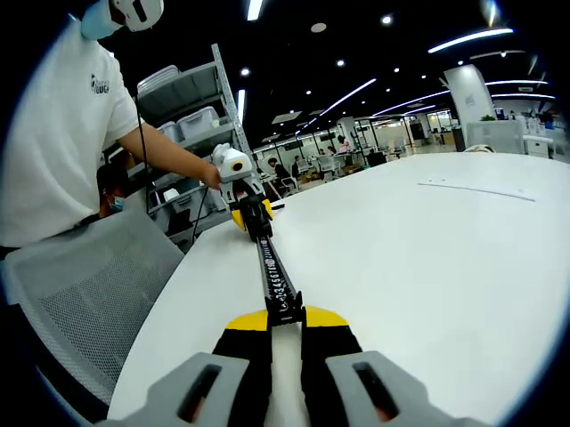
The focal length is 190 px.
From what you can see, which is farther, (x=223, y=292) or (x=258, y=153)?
(x=258, y=153)

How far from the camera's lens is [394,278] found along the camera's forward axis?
0.465 feet

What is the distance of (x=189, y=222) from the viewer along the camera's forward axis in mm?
1119

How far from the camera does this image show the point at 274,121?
5.298 meters

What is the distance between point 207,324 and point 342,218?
268 millimetres

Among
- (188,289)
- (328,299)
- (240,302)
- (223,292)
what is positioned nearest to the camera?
(328,299)

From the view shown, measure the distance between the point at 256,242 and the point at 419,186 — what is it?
37.5 centimetres

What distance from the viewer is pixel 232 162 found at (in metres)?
0.378

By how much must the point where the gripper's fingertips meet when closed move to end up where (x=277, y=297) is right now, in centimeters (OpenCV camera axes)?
(-1.2, -0.5, 0.3)

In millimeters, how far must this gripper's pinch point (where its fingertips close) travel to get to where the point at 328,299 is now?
41

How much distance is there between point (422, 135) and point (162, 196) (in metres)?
7.197

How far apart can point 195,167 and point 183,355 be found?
0.417 metres

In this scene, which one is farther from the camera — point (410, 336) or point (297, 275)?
point (297, 275)

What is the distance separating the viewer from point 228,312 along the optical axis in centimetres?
17.2

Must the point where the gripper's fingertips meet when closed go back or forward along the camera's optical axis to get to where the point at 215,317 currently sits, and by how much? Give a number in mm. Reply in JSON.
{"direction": "forward", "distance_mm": 43}

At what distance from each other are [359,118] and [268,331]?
21.447 ft

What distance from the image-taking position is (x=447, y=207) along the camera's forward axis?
0.209 metres

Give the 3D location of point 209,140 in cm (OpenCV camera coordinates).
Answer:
(-54.1, -54.5, 114.0)

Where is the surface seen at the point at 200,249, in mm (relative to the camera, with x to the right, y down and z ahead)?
(-221, 76, 437)

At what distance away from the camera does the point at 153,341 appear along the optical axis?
138mm

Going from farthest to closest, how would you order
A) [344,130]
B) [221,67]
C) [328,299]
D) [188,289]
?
1. [344,130]
2. [221,67]
3. [188,289]
4. [328,299]

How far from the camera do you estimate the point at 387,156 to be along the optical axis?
4.897 meters

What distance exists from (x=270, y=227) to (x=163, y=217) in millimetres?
1323

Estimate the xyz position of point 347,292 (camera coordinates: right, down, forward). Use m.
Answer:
(0.052, 0.064, 0.151)

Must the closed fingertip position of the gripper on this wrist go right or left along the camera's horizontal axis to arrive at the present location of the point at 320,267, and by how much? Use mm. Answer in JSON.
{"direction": "right", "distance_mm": 32}

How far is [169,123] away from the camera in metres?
1.046

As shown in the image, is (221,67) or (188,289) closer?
(188,289)
